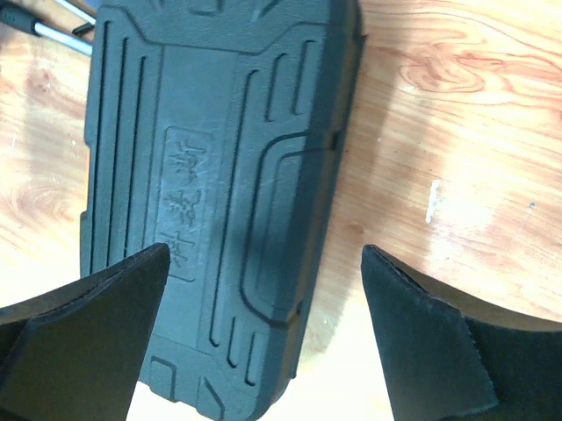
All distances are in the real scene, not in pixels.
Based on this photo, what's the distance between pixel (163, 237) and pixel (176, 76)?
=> 8.3 centimetres
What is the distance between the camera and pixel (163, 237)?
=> 18.3 centimetres
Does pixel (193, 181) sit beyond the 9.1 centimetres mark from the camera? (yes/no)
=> yes
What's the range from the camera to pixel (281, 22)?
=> 14.8 centimetres
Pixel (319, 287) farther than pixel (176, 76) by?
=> 6.4 centimetres
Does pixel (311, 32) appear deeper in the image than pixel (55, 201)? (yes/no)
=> no
